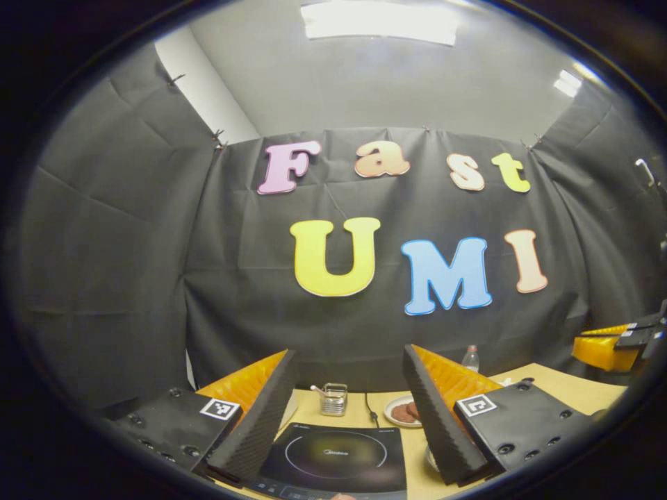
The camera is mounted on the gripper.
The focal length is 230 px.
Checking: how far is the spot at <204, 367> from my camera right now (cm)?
76.1cm
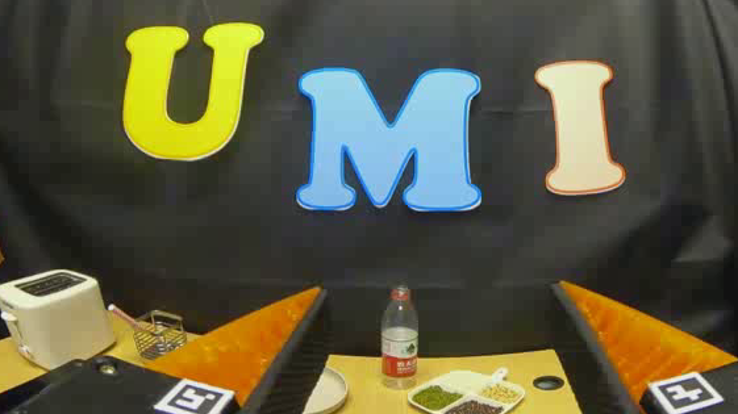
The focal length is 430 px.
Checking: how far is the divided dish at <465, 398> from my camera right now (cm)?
62.9cm
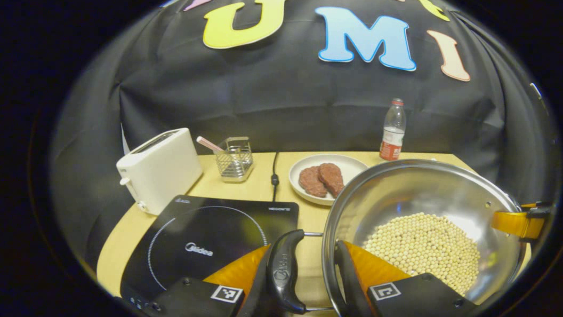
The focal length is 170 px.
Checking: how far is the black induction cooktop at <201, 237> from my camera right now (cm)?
22.6cm
